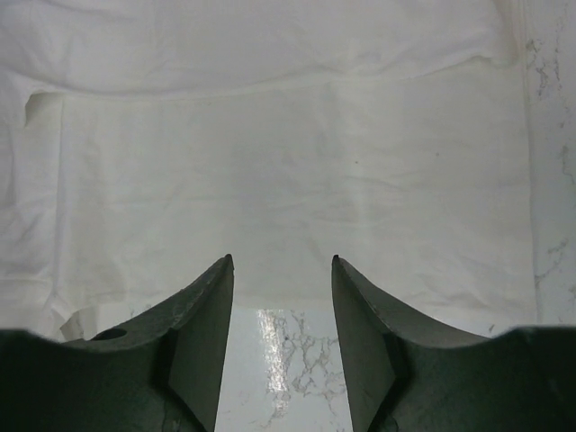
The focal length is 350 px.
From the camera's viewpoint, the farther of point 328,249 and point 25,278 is point 25,278.
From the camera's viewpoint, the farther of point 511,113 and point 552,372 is point 511,113.
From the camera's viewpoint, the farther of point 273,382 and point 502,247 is point 273,382.
